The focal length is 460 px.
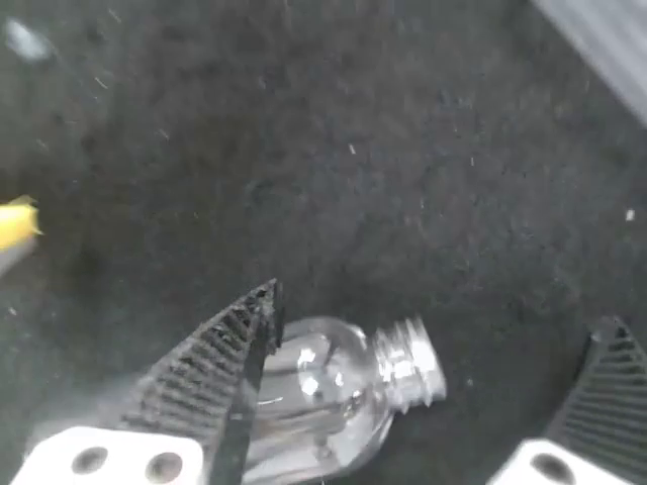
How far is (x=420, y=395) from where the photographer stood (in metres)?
0.14

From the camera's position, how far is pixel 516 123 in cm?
12.9

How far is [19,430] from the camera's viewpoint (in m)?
0.16

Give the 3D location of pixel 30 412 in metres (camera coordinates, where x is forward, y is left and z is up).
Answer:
(0.161, 0.100, -0.061)

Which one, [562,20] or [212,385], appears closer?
[212,385]

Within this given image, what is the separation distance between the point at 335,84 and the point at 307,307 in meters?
0.07

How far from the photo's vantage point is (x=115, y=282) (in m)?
0.15

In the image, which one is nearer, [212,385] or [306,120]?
[212,385]

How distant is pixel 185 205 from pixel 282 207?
31mm

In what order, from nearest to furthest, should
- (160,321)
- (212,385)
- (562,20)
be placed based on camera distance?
(212,385) < (562,20) < (160,321)

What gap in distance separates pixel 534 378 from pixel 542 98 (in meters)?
0.08

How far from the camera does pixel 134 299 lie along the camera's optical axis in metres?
0.15

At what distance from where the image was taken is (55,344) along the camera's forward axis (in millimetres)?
156

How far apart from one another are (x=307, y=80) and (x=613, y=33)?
0.258 ft

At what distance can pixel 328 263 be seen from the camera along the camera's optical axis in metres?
0.14

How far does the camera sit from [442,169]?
133 millimetres

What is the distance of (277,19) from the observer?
0.14 metres

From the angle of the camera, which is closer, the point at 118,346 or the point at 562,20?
the point at 562,20

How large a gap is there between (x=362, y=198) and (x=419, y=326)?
0.04 meters

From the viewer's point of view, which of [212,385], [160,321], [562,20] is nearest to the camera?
[212,385]

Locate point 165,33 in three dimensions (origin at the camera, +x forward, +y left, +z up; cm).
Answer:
(14.0, 4.6, 6.2)

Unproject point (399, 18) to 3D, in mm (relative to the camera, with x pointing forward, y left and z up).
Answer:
(131, -23, 62)

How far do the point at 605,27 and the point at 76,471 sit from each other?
145 millimetres
